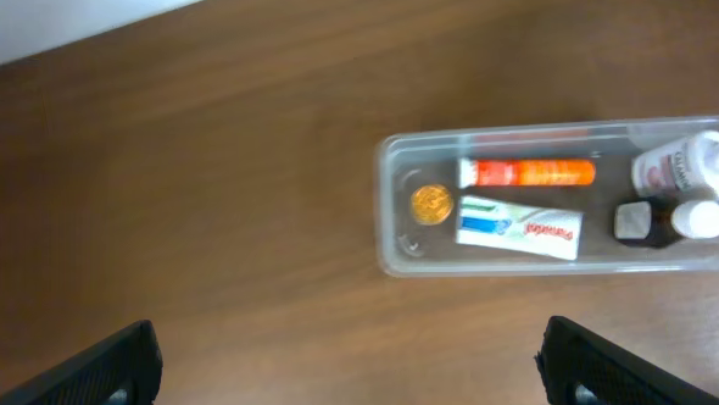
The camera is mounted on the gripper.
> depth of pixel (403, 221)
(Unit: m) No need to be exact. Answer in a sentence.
The distance from the camera to pixel (403, 221) is 0.46 m.
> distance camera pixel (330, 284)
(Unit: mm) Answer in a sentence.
Pixel (330, 284) sits 462 mm from the camera.
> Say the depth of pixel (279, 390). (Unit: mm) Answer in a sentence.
In this image, the depth of pixel (279, 390) is roughly 456 mm.
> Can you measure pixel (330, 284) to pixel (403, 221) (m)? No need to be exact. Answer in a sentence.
The direct distance between pixel (330, 284) and pixel (403, 221) works out to 0.11 m.
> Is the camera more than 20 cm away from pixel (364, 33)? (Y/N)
Y
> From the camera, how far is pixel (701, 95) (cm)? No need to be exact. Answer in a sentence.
The range from the camera to pixel (701, 95) is 43 cm.
